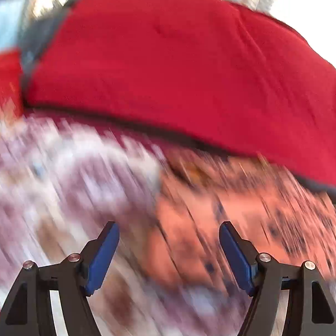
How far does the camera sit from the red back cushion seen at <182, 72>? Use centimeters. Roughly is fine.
35
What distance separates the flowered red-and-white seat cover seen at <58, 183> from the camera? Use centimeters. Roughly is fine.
19
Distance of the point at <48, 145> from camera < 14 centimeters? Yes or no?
No.
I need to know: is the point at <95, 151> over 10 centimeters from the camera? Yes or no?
Yes.
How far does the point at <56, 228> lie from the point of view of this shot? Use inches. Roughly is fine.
6
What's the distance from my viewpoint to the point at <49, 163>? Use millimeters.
206
